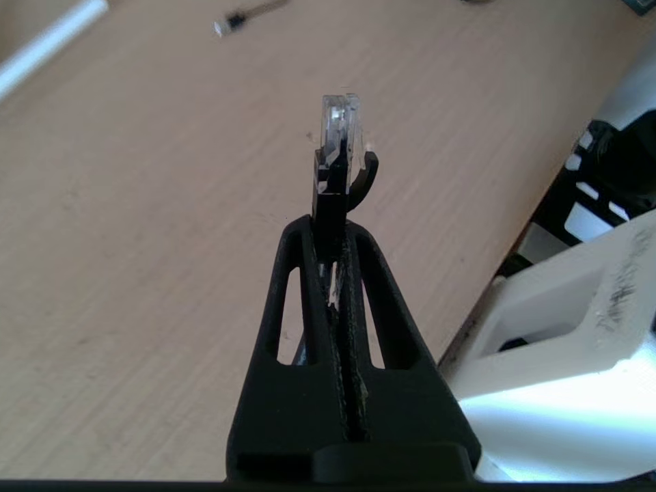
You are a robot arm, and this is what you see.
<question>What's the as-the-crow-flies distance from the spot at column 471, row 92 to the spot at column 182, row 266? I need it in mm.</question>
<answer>411 millimetres</answer>
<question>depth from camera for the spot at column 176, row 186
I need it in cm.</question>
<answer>40.0 centimetres</answer>
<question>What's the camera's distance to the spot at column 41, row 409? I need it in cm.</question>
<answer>30.3 centimetres</answer>
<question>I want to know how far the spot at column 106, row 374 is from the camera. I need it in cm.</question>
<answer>32.5 centimetres</answer>
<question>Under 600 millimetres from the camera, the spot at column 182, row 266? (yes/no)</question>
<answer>yes</answer>
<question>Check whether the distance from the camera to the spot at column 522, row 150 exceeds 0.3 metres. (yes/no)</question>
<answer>yes</answer>
